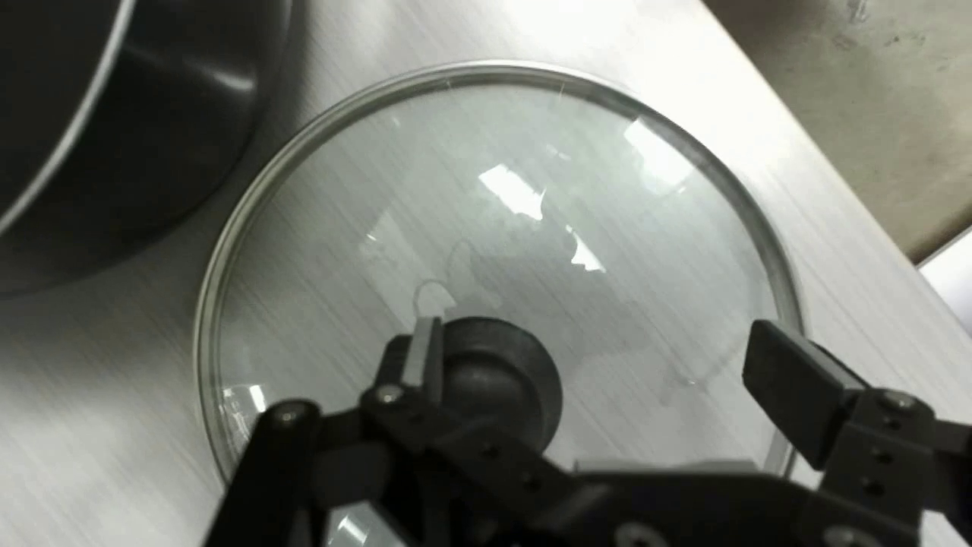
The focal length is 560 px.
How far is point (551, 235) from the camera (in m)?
0.223
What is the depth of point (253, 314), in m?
0.241
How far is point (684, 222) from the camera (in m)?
0.219
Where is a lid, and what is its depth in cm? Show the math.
Location: (490, 192)
Edges: (209, 270), (788, 266)
Size in pixels = √((788 - 209)² + (270 - 266)²) = 579 px
Real size ≈ 23.7 cm
Depth = focal length × real size / size in pixels = 560 × 23.7 / 579 = 22.9 cm
